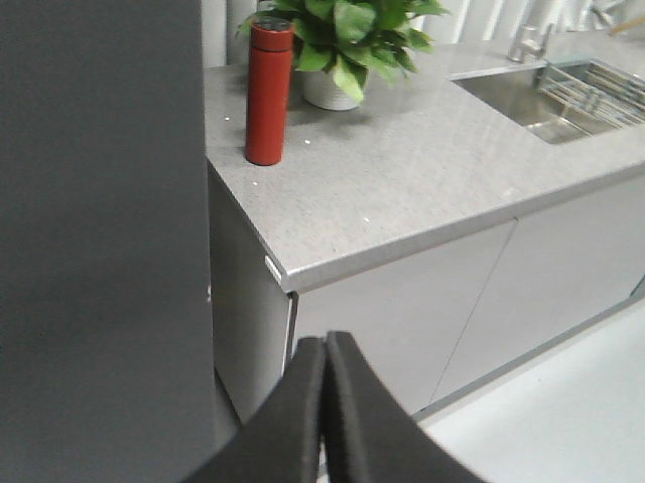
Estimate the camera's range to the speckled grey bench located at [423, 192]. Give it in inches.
33.7 in
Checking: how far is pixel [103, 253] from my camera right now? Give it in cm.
45.8 cm
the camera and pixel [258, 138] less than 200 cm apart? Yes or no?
Yes
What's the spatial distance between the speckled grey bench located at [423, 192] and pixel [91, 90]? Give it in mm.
597 mm
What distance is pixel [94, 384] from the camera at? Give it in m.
0.544 m
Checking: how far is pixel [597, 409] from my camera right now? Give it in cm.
149.3 cm
